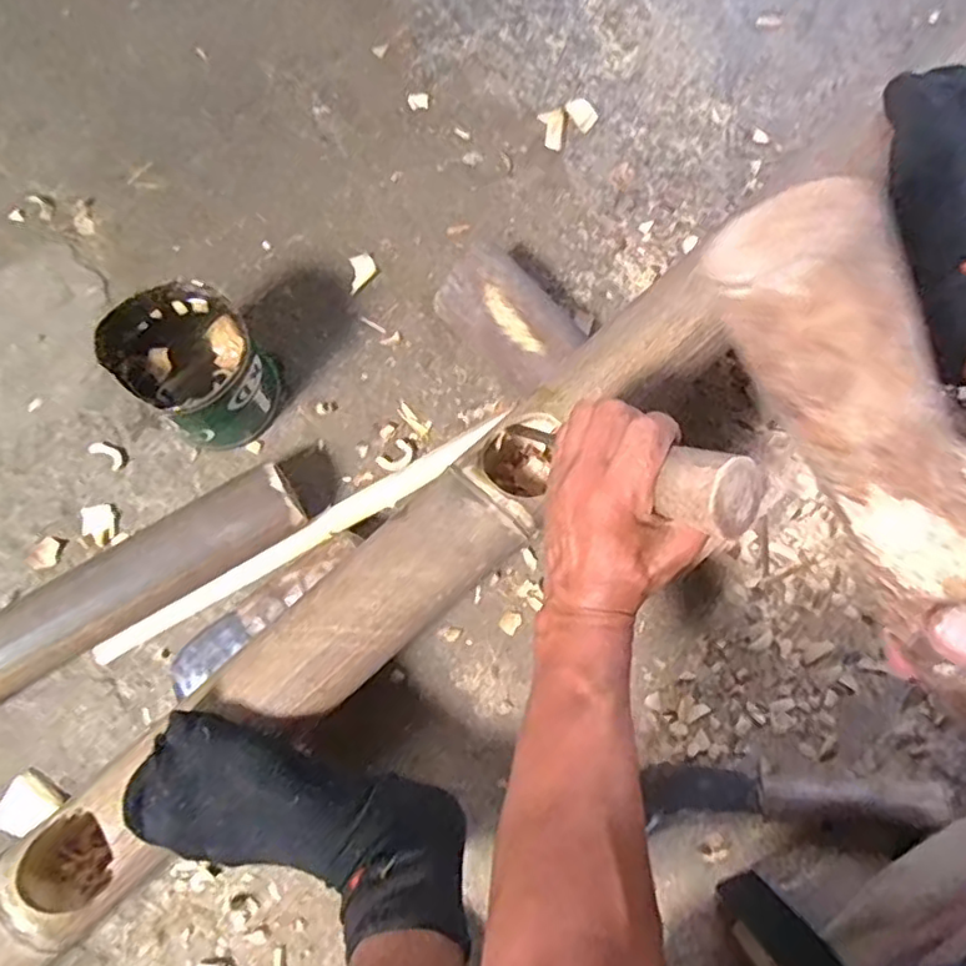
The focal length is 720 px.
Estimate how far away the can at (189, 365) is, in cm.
56.7
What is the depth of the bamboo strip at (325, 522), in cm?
60.2
